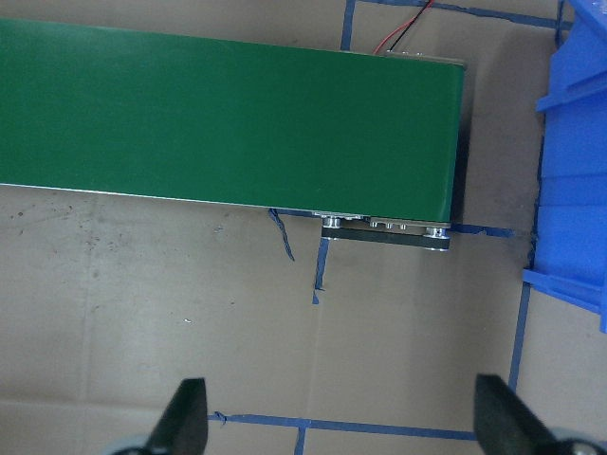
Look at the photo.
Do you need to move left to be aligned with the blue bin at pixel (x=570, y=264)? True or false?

false

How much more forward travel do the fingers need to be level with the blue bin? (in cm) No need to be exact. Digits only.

27

